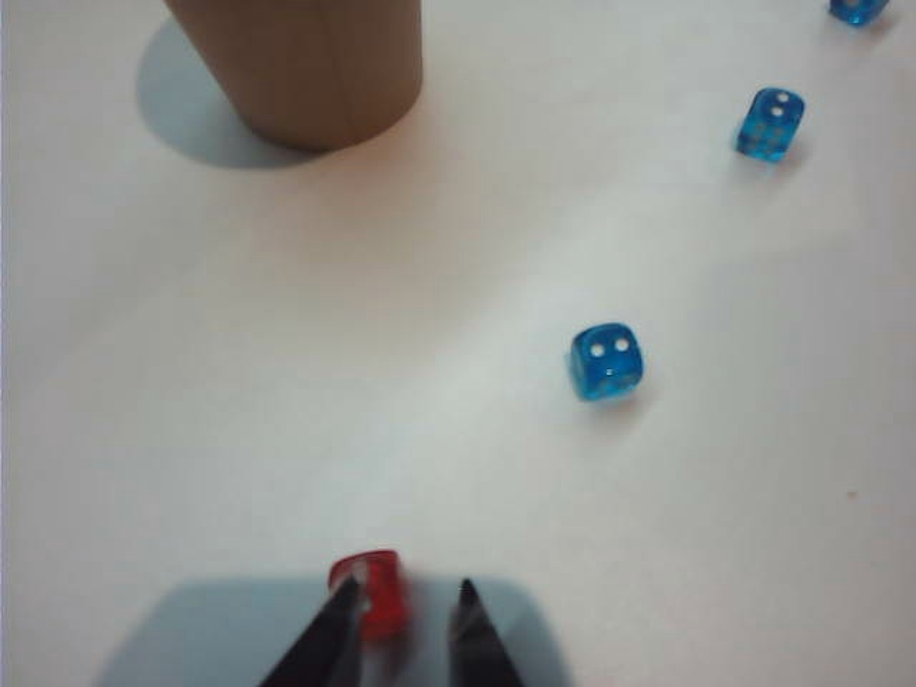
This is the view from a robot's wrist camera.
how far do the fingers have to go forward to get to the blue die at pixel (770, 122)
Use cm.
9.0 centimeters.

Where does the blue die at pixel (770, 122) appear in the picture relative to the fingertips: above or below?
The blue die at pixel (770, 122) appears above the fingertips in the picture.

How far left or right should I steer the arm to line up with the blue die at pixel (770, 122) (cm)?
Something like 7.7 centimeters right.

